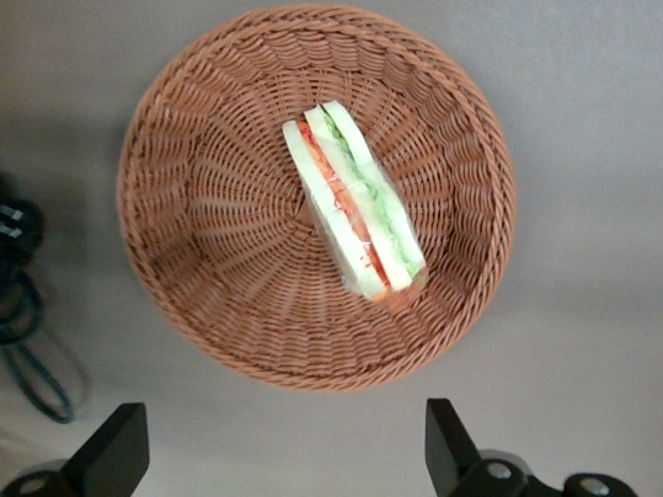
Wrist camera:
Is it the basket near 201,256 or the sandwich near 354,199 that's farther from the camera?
the basket
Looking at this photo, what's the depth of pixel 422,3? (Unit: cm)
34.6cm
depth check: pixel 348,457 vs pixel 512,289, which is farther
pixel 348,457
